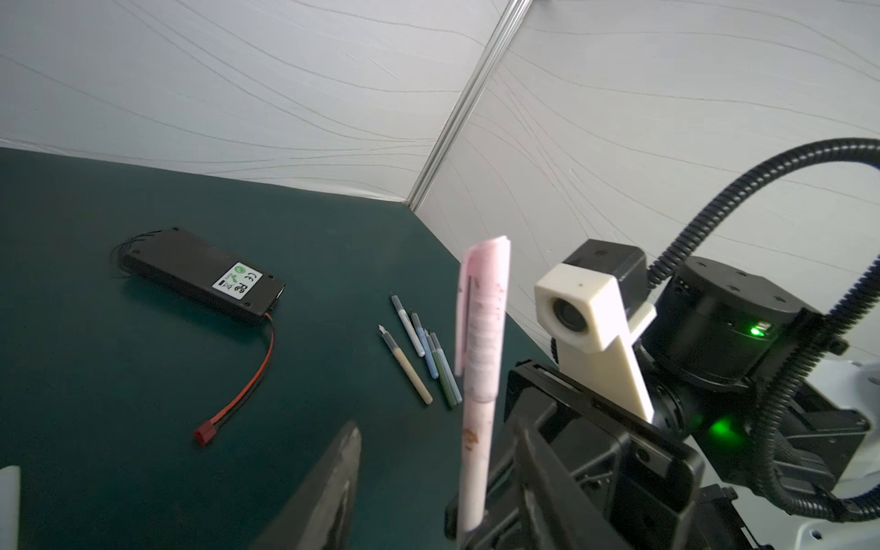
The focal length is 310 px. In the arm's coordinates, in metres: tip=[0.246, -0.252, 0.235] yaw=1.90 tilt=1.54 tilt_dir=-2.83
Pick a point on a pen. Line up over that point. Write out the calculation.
Pen: at (481, 371)
Going straight down, the gripper lands: below the picture
Gap right in the picture ≈ 0.011 m
Gap up in the picture ≈ 0.020 m
Picture right, in the arm's axes = (cos(yaw), sin(yaw)) = (cos(1.90), sin(1.90)) = (-0.323, 0.946)
Picture up, in the arm's axes = (-sin(yaw), cos(yaw)) = (-0.946, -0.323)
Move = gap right × picture right + gap up × picture up = 0.011 × (-0.323, 0.946) + 0.020 × (-0.946, -0.323) = (-0.022, 0.004) m
New position = tip + move = (0.246, -0.252) + (-0.022, 0.004) = (0.224, -0.248) m
Length of the move = √((-0.022)² + 0.004²) = 0.022 m
Lined up before moving (within 0.02 m)? 0.022 ≥ 0.02, so no
